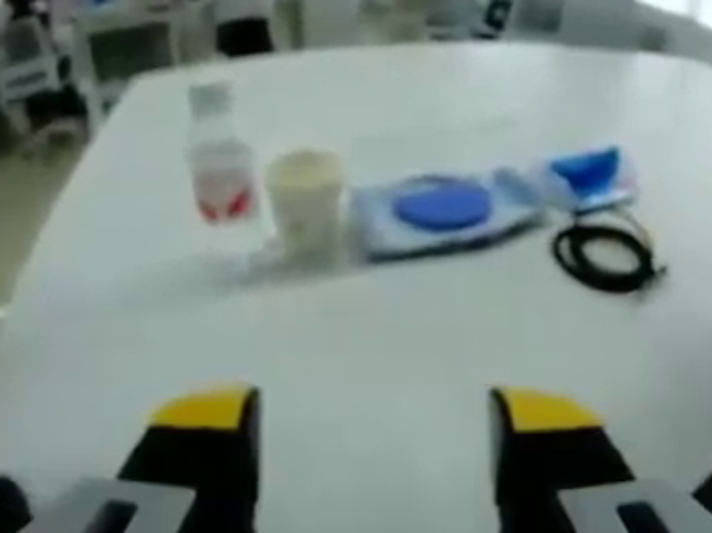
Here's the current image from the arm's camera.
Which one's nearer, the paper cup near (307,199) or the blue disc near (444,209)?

Closer: the paper cup

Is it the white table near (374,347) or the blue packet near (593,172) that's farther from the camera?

The blue packet is the more distant one.

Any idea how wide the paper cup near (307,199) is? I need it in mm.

Around 63 mm, I'd say.

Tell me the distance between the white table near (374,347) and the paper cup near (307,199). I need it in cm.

Best guess: 13.3 cm.

